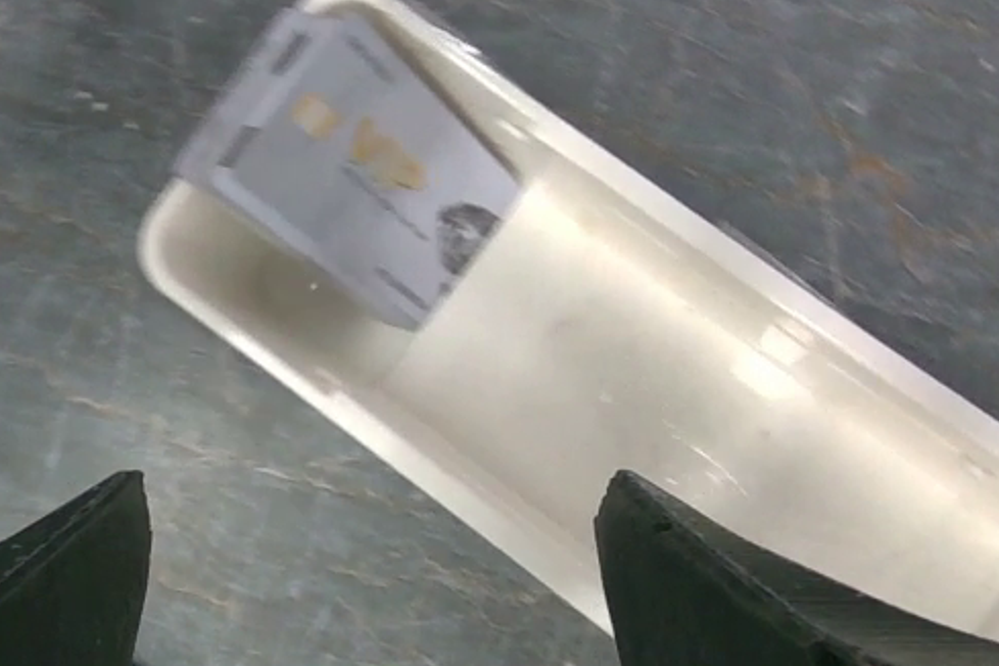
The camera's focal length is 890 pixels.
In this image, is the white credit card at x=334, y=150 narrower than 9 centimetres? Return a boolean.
true
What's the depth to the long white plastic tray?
28 centimetres
